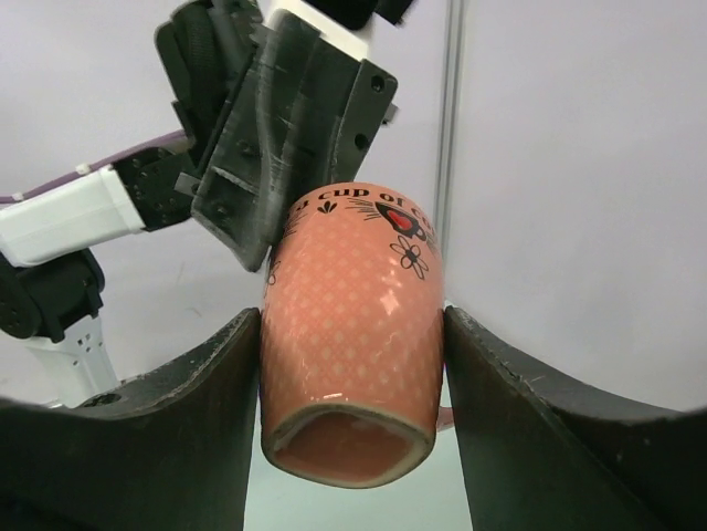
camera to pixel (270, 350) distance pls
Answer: 122mm
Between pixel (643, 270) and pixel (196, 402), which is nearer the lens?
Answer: Pixel (196, 402)
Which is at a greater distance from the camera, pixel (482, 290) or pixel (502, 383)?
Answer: Pixel (482, 290)
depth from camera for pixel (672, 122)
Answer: 535mm
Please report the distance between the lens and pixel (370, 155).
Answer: 919mm
